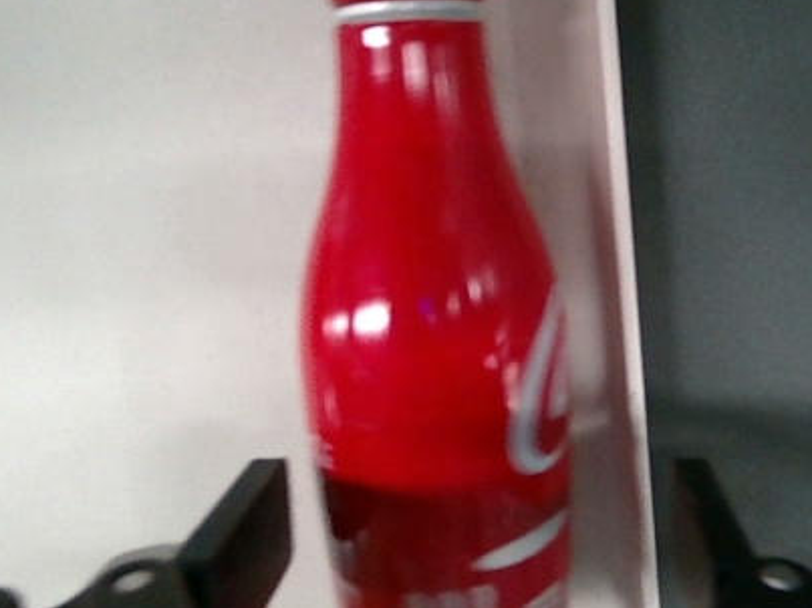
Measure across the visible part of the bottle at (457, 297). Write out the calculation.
Physical size ≈ 4.6 cm
Edges: (304, 303), (556, 294)
Size in the image = √((556 - 304)² + (303 - 294)²) = 252 px
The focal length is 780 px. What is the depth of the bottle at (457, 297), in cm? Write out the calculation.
Distance = focal length × physical size / size in the image = 780 × 4.6 / 252 = 14.2 cm
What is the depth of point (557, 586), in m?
0.15
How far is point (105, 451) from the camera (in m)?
0.20
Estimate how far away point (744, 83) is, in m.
0.16
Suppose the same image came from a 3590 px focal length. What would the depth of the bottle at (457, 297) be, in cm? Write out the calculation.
Distance = focal length × physical size / size in the image = 3590 × 4.6 / 252 = 65.5 cm
